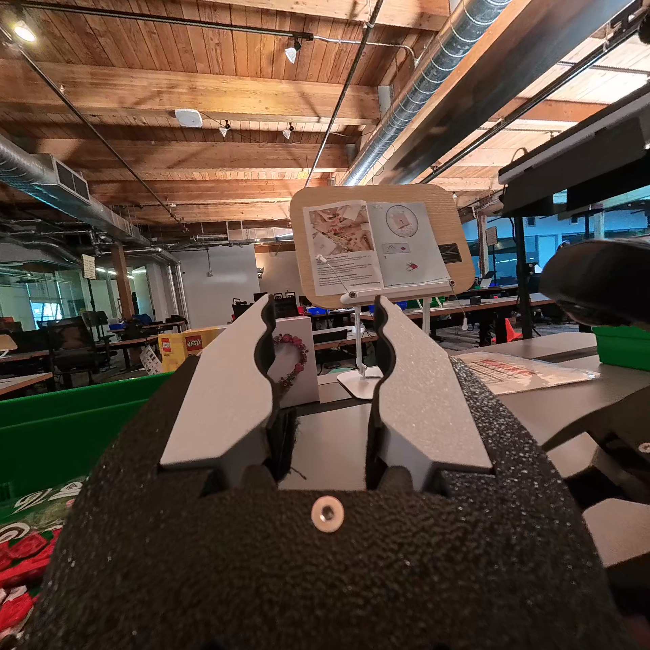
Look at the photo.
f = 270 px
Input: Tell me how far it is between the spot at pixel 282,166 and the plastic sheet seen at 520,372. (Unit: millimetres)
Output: ~4723 millimetres
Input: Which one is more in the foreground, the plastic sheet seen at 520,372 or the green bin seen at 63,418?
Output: The green bin
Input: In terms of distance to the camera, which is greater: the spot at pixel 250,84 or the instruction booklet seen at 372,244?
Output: The spot at pixel 250,84
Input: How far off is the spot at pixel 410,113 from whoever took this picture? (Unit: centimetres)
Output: ~264.4 centimetres
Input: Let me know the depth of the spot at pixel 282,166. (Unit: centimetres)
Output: ~429.7 centimetres
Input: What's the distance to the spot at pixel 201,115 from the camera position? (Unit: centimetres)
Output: ~299.9 centimetres
